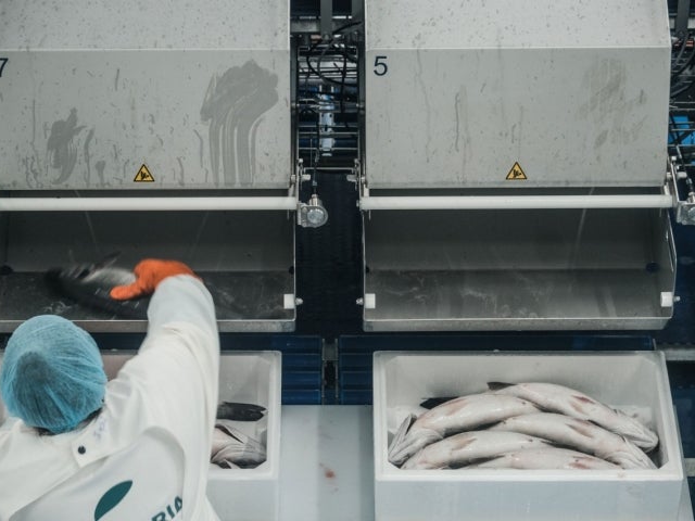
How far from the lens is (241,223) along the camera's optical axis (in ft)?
12.9

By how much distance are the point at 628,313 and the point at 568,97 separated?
0.67 m

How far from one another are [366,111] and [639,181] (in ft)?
2.61

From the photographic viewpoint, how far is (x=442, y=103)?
11.6ft

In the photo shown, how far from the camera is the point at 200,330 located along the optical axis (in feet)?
9.02

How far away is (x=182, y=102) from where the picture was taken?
139 inches

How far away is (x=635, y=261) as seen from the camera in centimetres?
388

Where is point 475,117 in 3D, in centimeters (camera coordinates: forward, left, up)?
(357, -35, 40)

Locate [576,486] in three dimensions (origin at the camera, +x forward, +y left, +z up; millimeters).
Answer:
(3446, -611, -605)

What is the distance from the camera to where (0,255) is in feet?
12.5

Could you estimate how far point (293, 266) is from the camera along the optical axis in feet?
12.4

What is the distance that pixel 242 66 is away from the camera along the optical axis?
3512mm

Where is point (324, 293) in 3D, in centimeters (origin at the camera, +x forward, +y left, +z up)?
(416, 8, -11)

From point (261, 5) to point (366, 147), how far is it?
0.48 metres

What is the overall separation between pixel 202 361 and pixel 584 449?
139cm

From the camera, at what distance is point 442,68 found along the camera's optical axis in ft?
11.5

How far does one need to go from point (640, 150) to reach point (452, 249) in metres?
0.65

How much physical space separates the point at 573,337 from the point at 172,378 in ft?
6.03
